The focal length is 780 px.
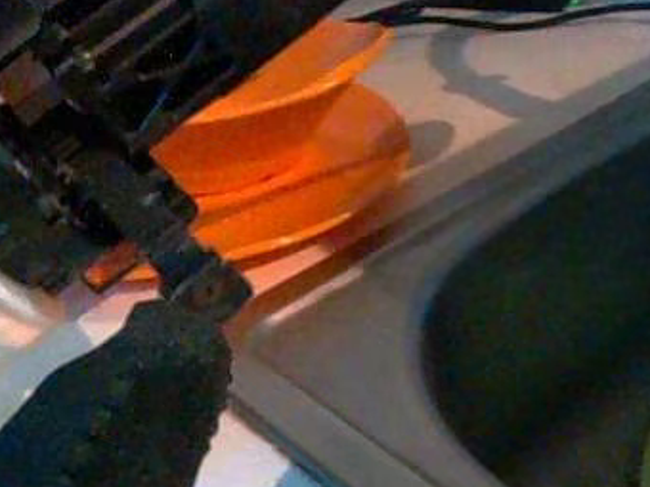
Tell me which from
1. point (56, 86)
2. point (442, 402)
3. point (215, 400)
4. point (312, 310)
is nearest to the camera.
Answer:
point (215, 400)

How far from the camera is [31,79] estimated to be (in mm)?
141

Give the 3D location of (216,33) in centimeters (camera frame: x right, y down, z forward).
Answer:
(-2.0, -3.9, 14.9)

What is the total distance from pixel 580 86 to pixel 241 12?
0.352 meters

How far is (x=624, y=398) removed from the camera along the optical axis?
0.415 m

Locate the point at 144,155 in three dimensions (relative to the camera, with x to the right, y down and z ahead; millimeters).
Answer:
(-35, -17, 156)

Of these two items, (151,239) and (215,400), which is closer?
(215,400)

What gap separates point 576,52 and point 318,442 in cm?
36.8

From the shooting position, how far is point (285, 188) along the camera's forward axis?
389 mm

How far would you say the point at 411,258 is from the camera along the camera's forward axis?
0.318 meters

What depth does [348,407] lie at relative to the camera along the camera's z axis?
0.247 meters

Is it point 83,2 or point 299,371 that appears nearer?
point 83,2

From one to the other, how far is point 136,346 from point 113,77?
0.075 meters

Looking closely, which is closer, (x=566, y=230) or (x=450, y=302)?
(x=450, y=302)

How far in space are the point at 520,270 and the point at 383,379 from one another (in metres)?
0.121

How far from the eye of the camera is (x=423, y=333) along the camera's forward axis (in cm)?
28.0

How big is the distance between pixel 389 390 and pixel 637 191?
0.710 feet

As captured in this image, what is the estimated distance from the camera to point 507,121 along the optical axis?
42.8 centimetres

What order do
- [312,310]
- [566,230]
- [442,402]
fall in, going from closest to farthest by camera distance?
[442,402] < [312,310] < [566,230]

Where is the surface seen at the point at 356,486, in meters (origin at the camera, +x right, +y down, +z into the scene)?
(0.009, 0.070, 0.217)

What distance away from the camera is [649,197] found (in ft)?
1.303

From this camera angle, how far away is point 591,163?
1.211 feet
